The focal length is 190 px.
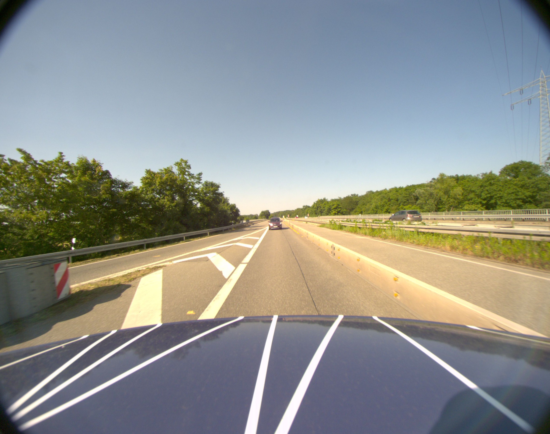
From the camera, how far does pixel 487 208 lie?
1969 inches

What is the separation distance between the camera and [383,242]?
37.6 ft

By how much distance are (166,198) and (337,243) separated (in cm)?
1927

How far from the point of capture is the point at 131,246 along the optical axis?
41.4 feet

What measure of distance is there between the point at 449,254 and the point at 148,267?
11.6m

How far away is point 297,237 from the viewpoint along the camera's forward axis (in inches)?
597

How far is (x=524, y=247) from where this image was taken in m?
5.93

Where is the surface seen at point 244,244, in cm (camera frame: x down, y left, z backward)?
(163, 204, -1241)

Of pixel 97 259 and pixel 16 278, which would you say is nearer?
pixel 16 278

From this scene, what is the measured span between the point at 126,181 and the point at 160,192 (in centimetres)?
313

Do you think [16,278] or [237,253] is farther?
[237,253]

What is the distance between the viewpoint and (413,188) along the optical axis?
69.3 meters

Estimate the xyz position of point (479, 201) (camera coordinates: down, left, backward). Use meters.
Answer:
(-4.50, -50.20, -47.72)

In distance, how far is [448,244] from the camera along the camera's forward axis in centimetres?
823

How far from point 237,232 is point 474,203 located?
69538mm

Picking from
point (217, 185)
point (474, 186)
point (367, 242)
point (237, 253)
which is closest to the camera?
point (237, 253)

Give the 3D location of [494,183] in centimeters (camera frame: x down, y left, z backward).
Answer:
(-843, -5153, -4547)

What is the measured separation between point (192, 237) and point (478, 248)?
22948mm

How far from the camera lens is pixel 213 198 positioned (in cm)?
2963

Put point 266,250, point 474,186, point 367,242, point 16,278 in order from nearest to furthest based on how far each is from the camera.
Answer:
point 16,278 < point 266,250 < point 367,242 < point 474,186

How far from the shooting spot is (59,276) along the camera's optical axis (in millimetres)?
3835

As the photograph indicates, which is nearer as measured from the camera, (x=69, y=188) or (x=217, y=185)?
(x=69, y=188)

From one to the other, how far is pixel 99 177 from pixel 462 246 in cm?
2379
